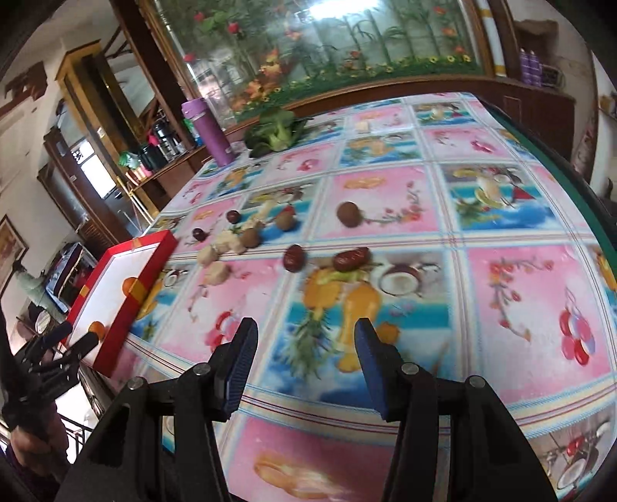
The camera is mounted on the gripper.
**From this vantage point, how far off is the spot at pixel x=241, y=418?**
13.4 centimetres

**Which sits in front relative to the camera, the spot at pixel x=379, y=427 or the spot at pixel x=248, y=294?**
the spot at pixel x=379, y=427

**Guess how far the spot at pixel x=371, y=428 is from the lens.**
10.6 centimetres

